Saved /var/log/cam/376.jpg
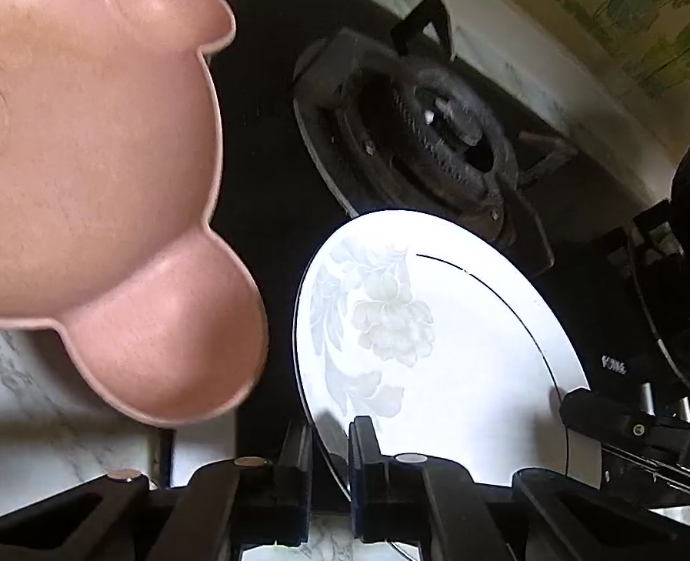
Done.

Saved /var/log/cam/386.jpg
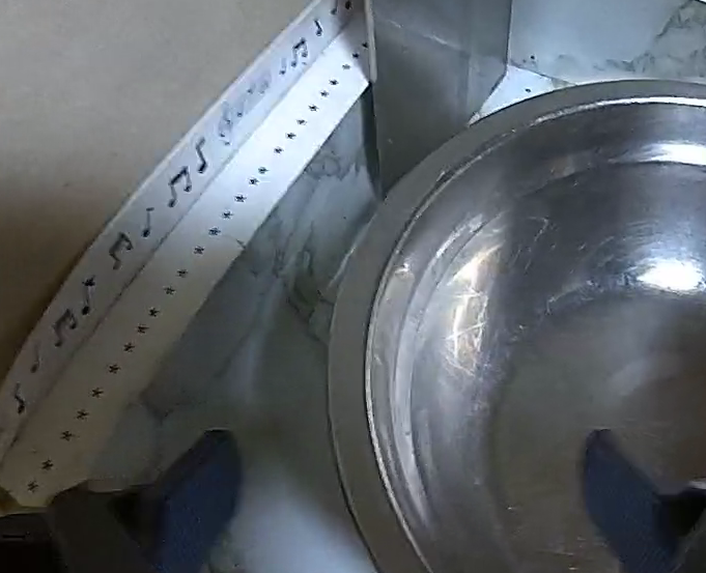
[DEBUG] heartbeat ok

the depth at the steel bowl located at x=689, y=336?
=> about 0.223 m
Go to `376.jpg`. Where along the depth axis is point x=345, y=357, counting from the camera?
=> about 0.192 m
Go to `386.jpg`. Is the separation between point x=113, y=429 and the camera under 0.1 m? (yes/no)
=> no
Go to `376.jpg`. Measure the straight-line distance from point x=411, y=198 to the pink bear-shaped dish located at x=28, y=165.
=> about 0.211 m
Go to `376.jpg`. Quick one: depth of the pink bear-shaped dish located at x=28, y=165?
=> about 0.200 m
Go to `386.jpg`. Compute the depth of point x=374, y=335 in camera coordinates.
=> about 0.171 m
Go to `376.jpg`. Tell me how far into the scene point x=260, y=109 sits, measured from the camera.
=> about 0.304 m
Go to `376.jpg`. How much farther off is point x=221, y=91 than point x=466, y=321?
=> about 0.063 m
